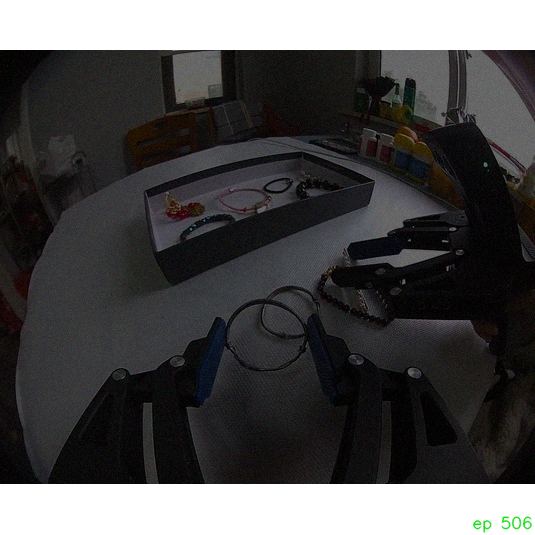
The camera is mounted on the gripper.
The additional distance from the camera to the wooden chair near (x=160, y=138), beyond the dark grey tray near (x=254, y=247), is 0.697 metres.
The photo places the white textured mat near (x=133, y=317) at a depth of 0.151 metres.
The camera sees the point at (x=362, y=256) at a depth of 0.185 metres.
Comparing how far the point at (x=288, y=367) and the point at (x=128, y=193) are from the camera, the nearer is the point at (x=288, y=367).
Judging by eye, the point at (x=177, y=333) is 0.143 metres from the camera.
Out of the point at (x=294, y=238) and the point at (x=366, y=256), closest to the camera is the point at (x=366, y=256).
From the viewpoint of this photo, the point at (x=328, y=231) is 0.228 metres away.
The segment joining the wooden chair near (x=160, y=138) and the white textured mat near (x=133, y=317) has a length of 1.214 metres.
